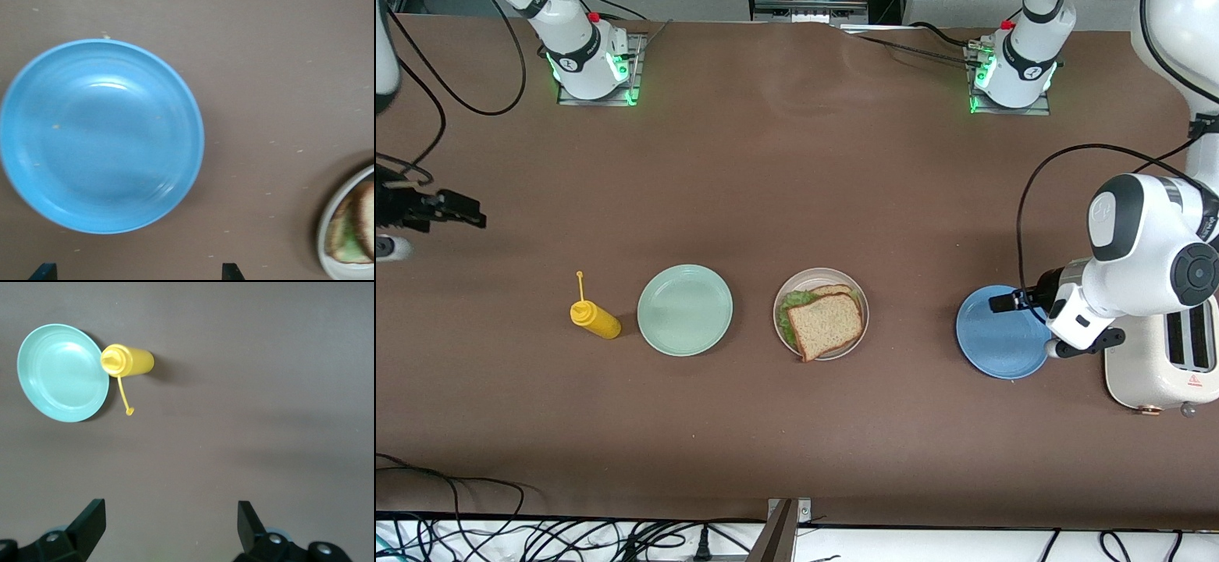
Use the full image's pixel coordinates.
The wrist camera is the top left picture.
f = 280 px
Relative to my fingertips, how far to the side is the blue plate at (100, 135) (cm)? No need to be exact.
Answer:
5 cm left
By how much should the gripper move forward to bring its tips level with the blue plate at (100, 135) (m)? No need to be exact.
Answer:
0.13 m
